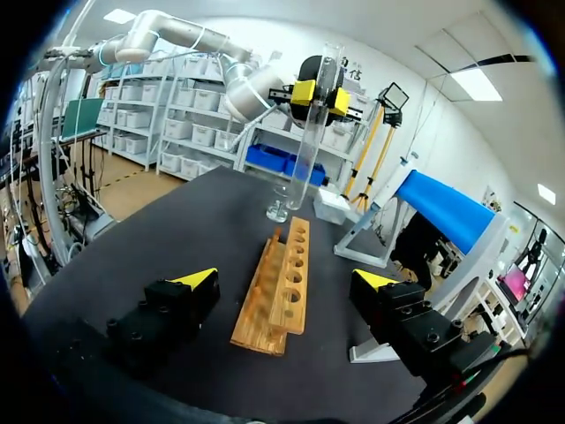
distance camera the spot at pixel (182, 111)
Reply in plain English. Roughly 2160 mm.
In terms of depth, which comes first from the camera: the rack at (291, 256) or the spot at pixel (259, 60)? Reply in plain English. It's the rack at (291, 256).
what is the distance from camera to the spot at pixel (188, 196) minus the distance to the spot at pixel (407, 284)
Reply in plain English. It's 395 mm deeper.
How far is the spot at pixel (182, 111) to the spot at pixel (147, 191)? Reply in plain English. Roughly 1311 mm in a straight line.
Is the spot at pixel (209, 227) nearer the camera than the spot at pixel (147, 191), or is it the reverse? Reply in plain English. I'd say the spot at pixel (209, 227).
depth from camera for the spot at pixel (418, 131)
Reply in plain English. I'd say 2012 mm.
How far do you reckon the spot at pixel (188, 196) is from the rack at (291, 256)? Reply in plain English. The distance is about 367 mm.
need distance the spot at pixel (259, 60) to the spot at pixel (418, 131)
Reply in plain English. Around 2307 mm, point to point.
